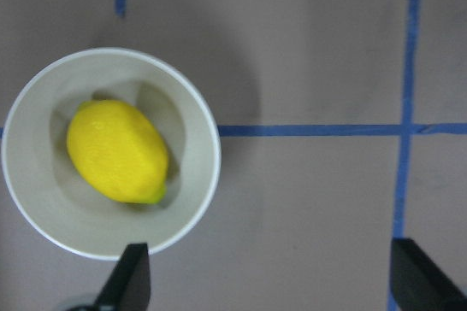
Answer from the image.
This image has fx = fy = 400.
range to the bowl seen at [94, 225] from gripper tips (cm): 19.8
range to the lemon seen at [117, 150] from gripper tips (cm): 16.5
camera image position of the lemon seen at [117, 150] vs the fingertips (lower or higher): higher
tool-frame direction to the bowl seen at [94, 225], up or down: down
